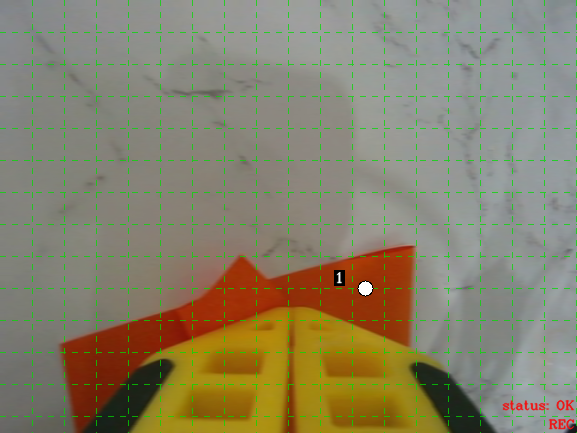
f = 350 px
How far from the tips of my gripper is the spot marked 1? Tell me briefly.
That's about 28 millimetres.
